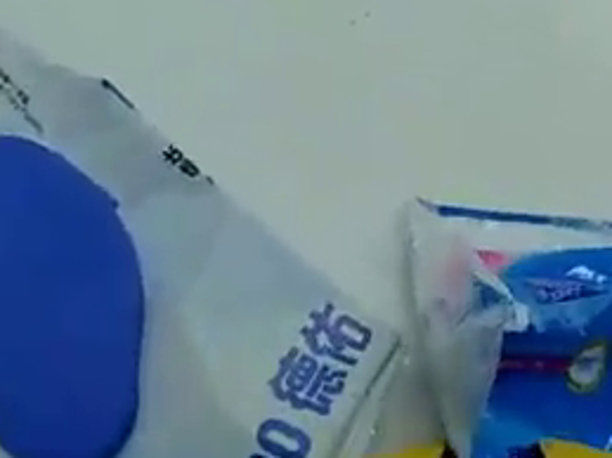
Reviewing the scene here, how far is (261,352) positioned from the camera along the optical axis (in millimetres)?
118

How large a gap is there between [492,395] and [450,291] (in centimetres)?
3.2

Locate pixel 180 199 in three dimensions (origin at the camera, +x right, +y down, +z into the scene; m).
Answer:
(-0.036, -0.008, 0.139)

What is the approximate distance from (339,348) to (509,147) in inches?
4.56

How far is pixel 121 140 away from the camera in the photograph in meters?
0.14

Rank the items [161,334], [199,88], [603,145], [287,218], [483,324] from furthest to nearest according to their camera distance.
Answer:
[603,145]
[199,88]
[287,218]
[161,334]
[483,324]

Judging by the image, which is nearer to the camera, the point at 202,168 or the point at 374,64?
the point at 202,168

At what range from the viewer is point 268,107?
17.6cm

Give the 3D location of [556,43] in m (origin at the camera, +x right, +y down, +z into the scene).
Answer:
(0.127, -0.101, 0.228)

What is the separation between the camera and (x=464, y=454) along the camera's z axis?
0.11 meters

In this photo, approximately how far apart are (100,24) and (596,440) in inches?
9.28

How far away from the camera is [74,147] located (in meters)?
0.14

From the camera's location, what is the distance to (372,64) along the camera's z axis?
0.637ft

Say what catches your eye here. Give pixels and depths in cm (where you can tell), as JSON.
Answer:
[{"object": "large white pack", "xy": [50, 310]}, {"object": "small blue pack", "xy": [606, 369], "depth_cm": 12.9}]

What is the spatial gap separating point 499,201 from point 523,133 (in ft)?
0.13

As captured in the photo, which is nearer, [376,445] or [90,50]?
[376,445]

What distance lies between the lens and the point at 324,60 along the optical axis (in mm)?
191

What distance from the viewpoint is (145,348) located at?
120mm
